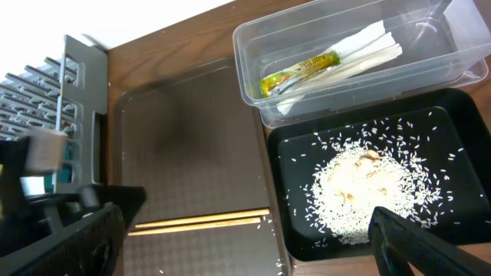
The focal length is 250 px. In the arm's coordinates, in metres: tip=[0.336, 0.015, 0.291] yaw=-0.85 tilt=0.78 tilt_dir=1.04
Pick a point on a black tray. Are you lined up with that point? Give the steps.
Black tray: pixel (461, 133)
Where the gripper would land if it went straight down: (302, 218)
Offset right in the picture: about 0.218 m
Offset up in the picture: about 0.113 m
Picture right, in the arm's axes = (cos(yaw), sin(yaw)) = (cos(-0.85), sin(-0.85)) = (0.660, -0.751)
Picture up, in the arm's axes = (-sin(yaw), cos(yaw)) = (0.751, 0.660)
Move = offset right * picture right + offset up * picture up = 0.218 * (0.660, -0.751) + 0.113 * (0.751, 0.660) = (0.229, -0.089) m
Goal = tip + move = (0.336, 0.015) + (0.229, -0.089) = (0.565, -0.074) m
Length of the move = sqrt(0.229^2 + (-0.089)^2) = 0.246 m
Lined up (within 0.02 m)? 0.246 >= 0.02, so no
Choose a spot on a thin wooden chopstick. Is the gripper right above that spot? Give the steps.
Thin wooden chopstick: pixel (244, 214)
Where the gripper would land if it went straight down: (302, 218)
Offset right in the picture: about -0.089 m
Offset up in the picture: about 0.005 m
Picture right, in the arm's axes = (cos(yaw), sin(yaw)) = (cos(-0.85), sin(-0.85)) = (0.660, -0.751)
Picture up, in the arm's axes = (-sin(yaw), cos(yaw)) = (0.751, 0.660)
Move = offset right * picture right + offset up * picture up = -0.089 * (0.660, -0.751) + 0.005 * (0.751, 0.660) = (-0.055, 0.070) m
Goal = tip + move = (0.336, 0.015) + (-0.055, 0.070) = (0.281, 0.085) m
Length of the move = sqrt((-0.055)^2 + 0.070^2) = 0.089 m
Lined up (within 0.02 m)? 0.089 >= 0.02, so no
